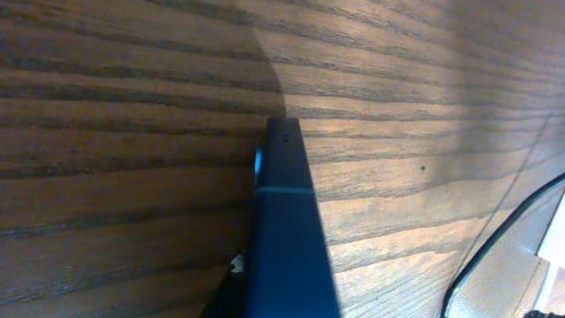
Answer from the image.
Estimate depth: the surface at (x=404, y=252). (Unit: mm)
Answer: 156 mm
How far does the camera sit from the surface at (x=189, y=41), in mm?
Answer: 65 mm
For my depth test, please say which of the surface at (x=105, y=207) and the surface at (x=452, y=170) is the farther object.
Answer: the surface at (x=452, y=170)
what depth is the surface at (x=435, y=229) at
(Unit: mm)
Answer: 167 mm
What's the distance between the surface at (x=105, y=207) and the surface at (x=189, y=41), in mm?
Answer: 38 mm
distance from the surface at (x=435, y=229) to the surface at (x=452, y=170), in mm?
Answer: 33 mm
